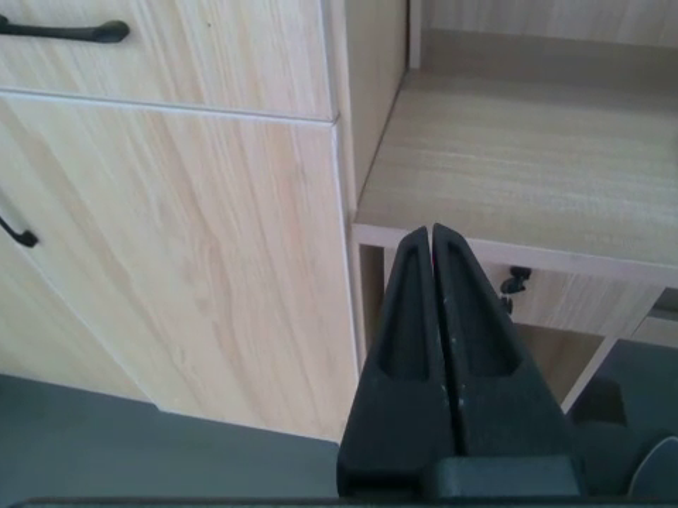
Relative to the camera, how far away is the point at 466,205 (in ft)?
1.363

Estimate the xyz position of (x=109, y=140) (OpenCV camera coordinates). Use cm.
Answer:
(-18.5, -9.3, 40.8)

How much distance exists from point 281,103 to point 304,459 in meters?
0.700

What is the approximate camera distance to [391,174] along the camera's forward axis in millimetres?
448

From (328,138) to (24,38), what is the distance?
22.3cm

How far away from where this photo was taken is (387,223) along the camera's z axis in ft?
1.334

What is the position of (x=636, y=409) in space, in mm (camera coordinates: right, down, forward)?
(579, 304, 859)

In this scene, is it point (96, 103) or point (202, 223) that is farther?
point (202, 223)

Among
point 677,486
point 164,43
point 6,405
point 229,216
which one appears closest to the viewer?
point 164,43

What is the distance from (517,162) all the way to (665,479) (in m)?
0.724

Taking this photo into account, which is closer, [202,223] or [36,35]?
[36,35]

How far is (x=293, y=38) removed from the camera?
0.302m

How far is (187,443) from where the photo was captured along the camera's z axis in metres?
0.890

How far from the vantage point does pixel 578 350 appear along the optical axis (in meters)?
0.561

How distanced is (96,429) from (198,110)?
78.9cm

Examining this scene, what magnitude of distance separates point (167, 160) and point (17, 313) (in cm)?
47.1

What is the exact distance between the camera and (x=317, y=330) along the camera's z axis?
554 mm

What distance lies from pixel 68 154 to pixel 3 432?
0.764 meters

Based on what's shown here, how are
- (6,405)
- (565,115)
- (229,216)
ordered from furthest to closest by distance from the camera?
(6,405), (565,115), (229,216)

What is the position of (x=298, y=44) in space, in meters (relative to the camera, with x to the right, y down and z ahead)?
(-0.024, -0.132, 0.303)

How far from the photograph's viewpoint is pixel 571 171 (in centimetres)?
43.7

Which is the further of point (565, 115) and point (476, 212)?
point (565, 115)

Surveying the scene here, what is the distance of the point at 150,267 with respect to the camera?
53.3 centimetres
